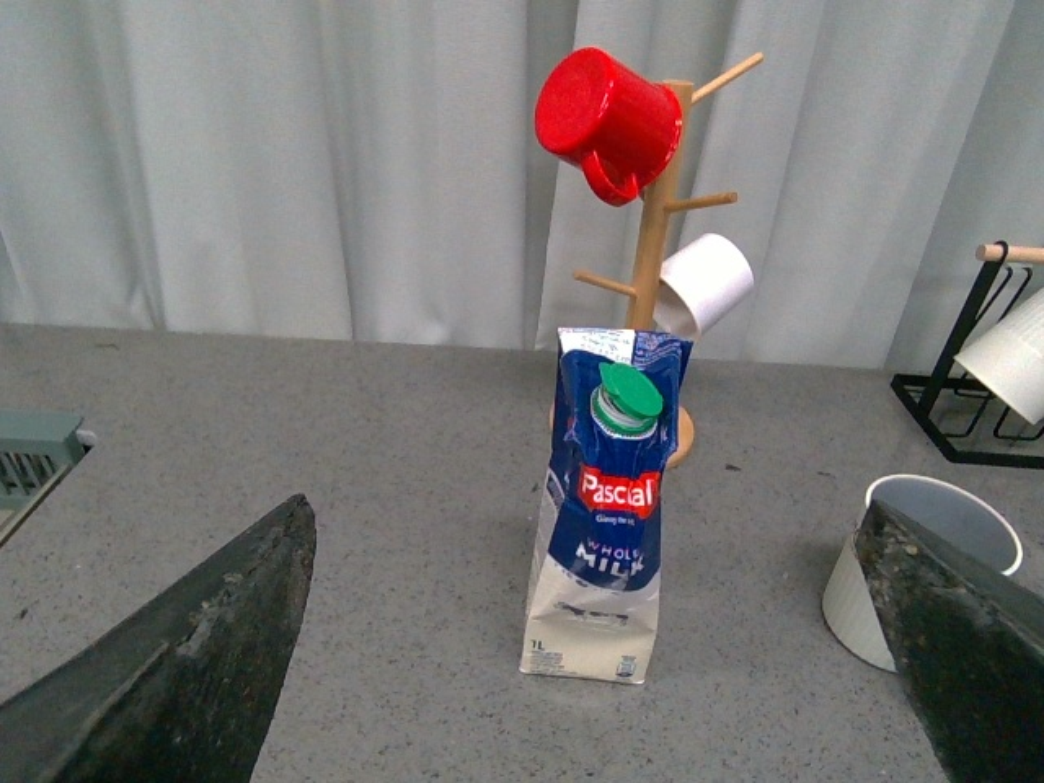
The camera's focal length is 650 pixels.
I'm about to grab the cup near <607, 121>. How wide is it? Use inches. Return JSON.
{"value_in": 3.7}

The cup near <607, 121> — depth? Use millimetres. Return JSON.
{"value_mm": 384}

